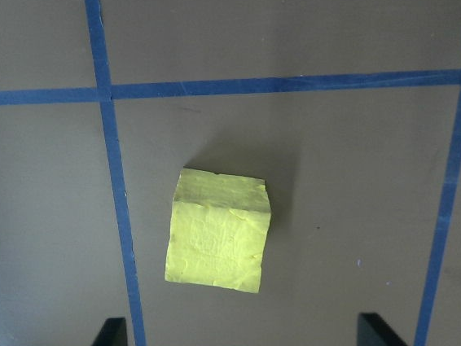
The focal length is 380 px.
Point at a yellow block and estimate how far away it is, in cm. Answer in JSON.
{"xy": [219, 241], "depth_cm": 23.4}
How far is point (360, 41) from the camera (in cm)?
24.2
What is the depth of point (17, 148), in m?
0.282
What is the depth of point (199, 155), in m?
0.275
